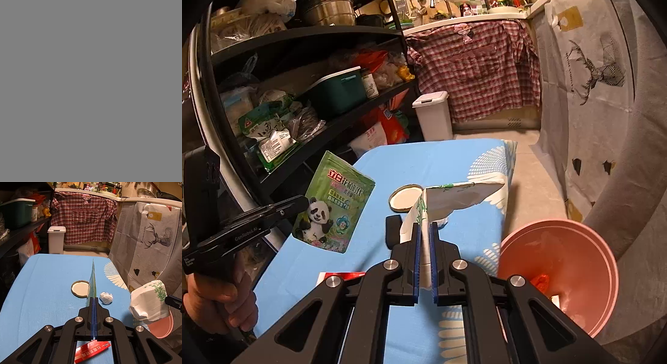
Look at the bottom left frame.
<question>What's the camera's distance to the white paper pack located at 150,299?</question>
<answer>178mm</answer>
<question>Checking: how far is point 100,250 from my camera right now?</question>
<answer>1440mm</answer>
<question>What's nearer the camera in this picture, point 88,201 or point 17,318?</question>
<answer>point 17,318</answer>
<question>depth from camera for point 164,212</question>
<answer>379mm</answer>
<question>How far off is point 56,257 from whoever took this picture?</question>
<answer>488mm</answer>
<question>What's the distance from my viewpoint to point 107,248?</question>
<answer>1395mm</answer>
